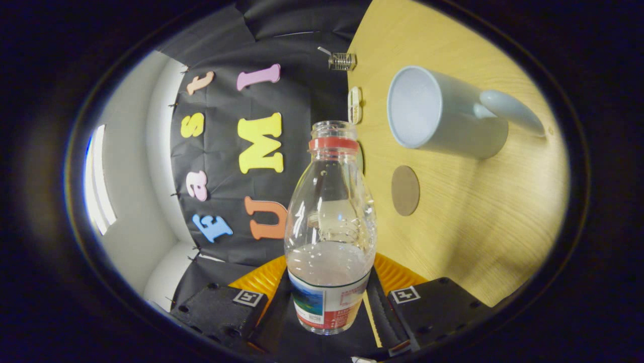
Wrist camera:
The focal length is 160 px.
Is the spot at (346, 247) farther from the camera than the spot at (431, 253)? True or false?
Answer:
false
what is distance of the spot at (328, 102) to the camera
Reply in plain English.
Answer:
29 inches.
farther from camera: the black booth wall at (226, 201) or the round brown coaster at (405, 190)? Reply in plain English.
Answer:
The black booth wall, by depth.
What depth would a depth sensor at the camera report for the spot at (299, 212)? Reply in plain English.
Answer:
The spot at (299, 212) sits about 4 inches away.
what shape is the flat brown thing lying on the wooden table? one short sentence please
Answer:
it's a flat round disc.
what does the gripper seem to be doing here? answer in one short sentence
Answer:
it seems to be holding a clear plastic bottle over the table, maybe to move it or pour from it.
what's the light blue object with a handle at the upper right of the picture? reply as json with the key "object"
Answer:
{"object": "mug"}
